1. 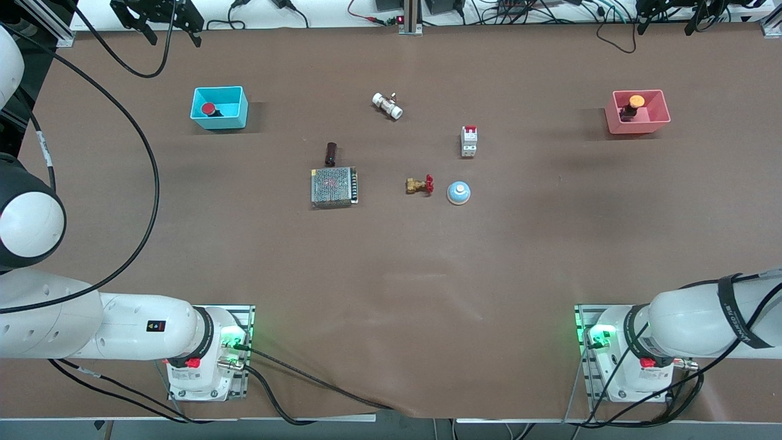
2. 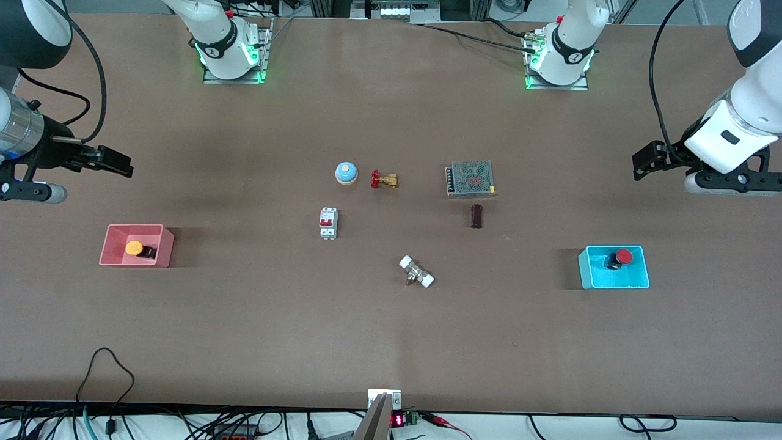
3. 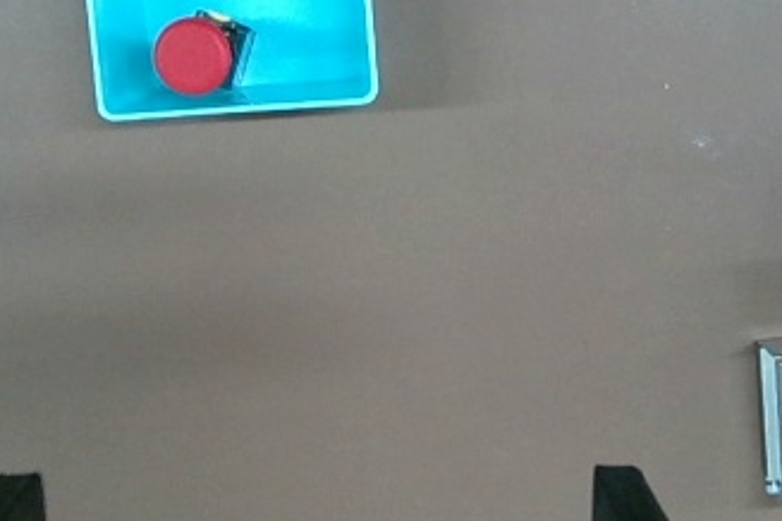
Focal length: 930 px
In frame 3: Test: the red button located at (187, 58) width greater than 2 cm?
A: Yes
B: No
A
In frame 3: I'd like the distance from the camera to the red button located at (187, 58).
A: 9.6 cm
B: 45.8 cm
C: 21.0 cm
B
